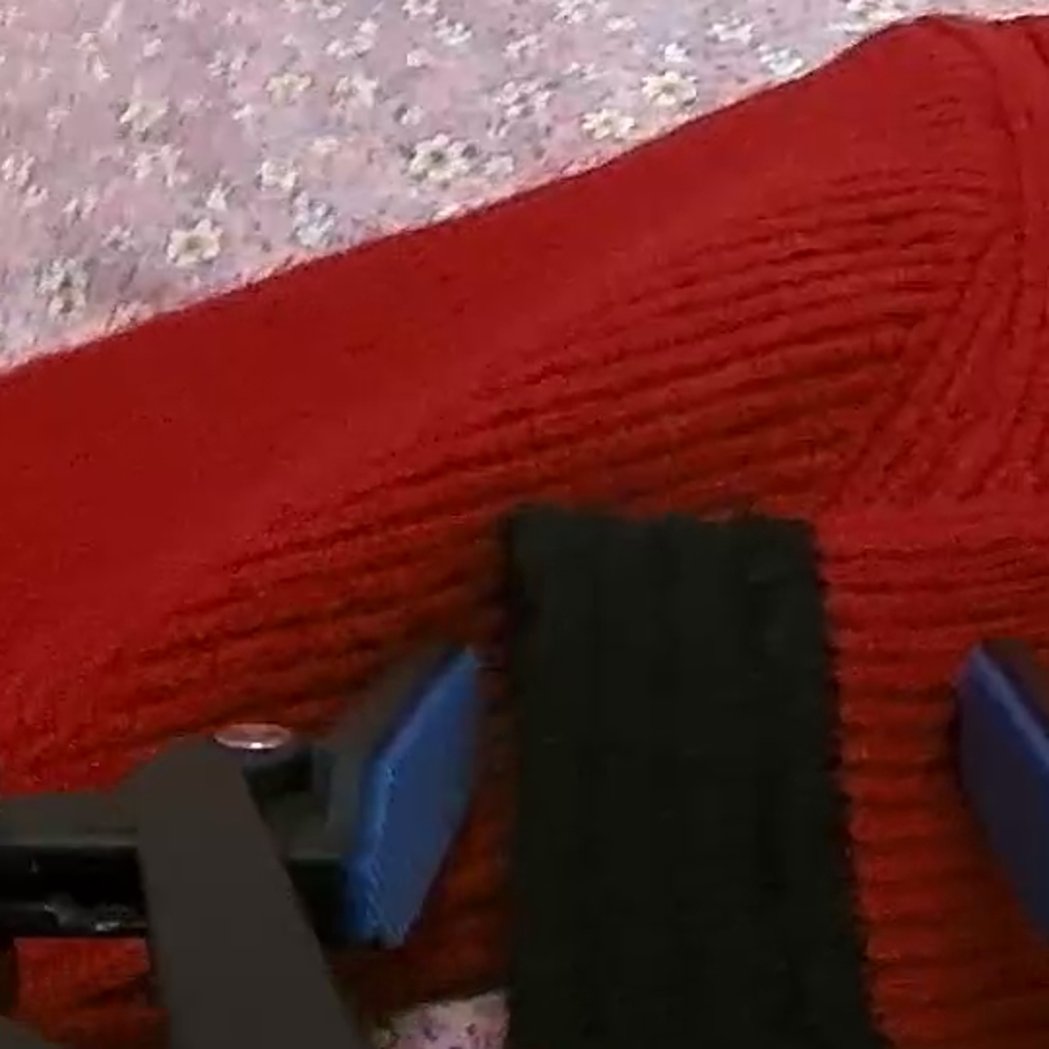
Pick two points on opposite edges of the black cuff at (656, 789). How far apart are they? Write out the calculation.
Real size ≈ 3.1 cm
Edges: (513, 793), (841, 785)
Size in the image = √((841 − 513)² + (793 − 785)²) = 328 px
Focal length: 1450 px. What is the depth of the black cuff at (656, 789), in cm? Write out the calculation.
Depth = focal length × real size / size in the image = 1450 × 3.1 / 328 = 13.7 cm
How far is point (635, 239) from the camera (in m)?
0.21
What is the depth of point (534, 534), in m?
0.16
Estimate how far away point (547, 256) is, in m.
0.21
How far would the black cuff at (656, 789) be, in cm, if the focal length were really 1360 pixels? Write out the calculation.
Depth = focal length × real size / size in the image = 1360 × 3.1 / 328 = 12.9 cm
